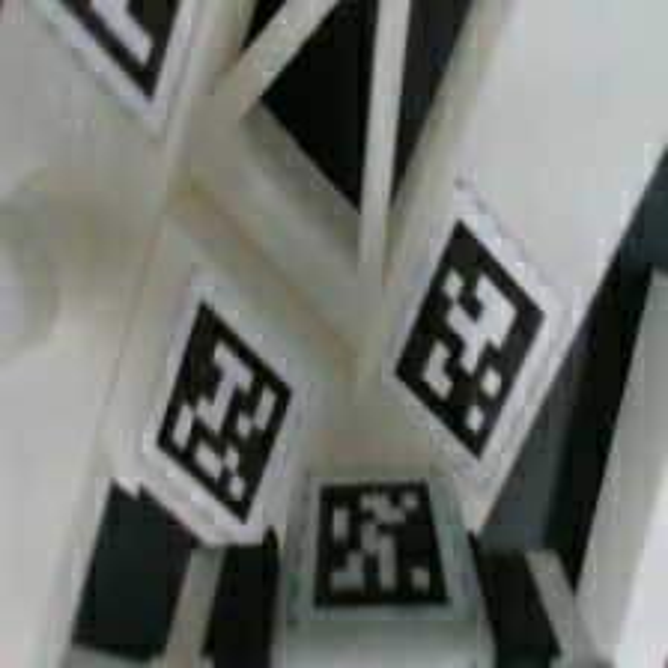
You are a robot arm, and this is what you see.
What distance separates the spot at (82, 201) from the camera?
Its depth is about 0.086 m.
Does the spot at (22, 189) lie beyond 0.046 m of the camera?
yep
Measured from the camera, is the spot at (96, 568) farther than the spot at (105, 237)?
yep
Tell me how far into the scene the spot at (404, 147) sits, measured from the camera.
0.179 m from the camera.
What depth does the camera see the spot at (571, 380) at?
The depth is 0.195 m.
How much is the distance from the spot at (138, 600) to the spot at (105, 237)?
~0.170 m
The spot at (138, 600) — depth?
Around 0.226 m.
